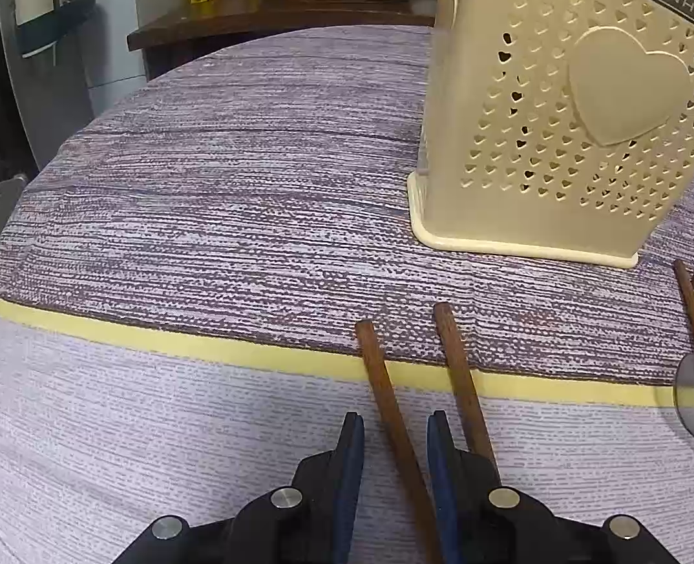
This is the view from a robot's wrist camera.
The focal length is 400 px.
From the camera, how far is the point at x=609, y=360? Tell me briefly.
0.141 m from the camera.
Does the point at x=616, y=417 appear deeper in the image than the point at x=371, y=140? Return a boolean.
False
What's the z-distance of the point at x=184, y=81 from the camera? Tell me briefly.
Somewhere near 0.320 m.
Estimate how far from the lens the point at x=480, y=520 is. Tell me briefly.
Approximately 0.062 m.
